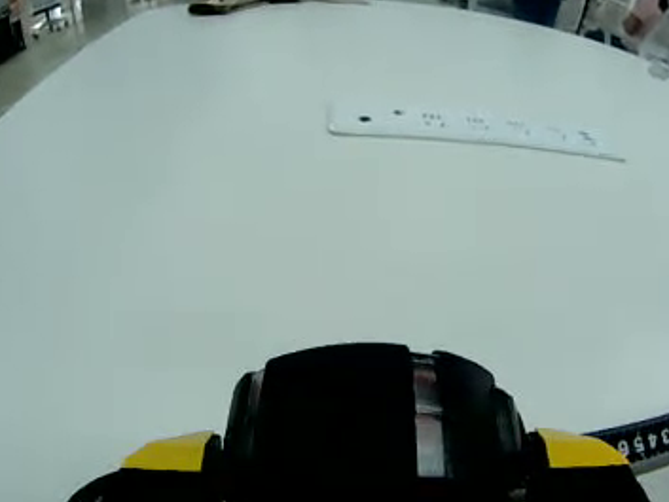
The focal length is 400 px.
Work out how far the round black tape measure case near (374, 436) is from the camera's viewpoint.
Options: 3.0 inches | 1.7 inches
3.0 inches
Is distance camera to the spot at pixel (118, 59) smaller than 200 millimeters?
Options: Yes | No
No
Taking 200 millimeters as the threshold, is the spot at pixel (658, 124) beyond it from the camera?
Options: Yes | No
Yes
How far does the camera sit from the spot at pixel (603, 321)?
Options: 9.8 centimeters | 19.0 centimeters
19.0 centimeters
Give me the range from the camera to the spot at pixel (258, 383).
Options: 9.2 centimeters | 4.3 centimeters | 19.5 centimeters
9.2 centimeters
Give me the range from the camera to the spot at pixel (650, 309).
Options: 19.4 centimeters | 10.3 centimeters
19.4 centimeters
